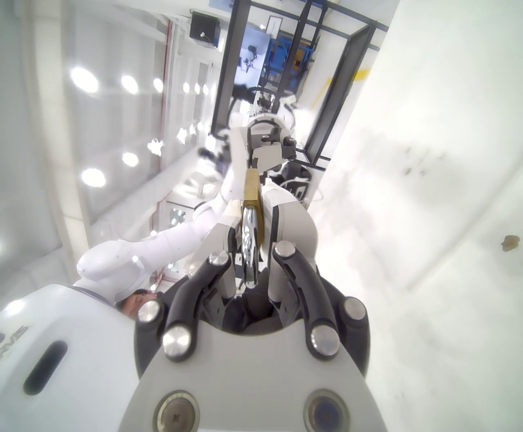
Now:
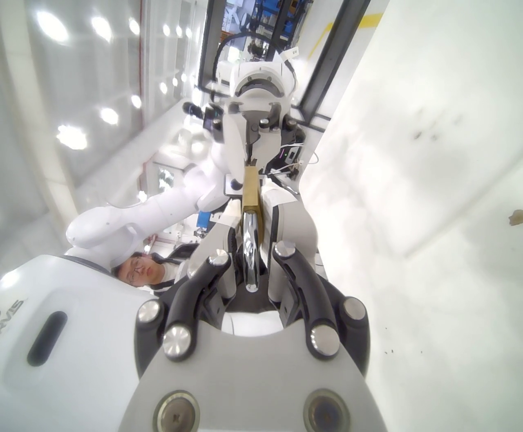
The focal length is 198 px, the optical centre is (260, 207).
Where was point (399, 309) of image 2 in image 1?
[407, 347]
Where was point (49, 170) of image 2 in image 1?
[68, 207]
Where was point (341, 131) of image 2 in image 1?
[341, 167]
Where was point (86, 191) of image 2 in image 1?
[100, 227]
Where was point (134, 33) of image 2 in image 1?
[157, 90]
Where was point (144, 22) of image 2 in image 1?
[166, 80]
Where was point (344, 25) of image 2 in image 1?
[341, 79]
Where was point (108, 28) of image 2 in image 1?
[135, 85]
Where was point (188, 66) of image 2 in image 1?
[204, 118]
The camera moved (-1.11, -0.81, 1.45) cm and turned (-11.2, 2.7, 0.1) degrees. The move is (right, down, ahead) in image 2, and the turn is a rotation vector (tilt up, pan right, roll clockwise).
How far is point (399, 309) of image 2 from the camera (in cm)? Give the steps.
Match in image 1: (407, 347)
Lens distortion: too large to triangulate
Depth by eye ≈ 21.7 cm
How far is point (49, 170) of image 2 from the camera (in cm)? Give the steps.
Match in image 1: (68, 207)
Lens distortion: too large to triangulate
Depth by eye ≈ 328.4 cm
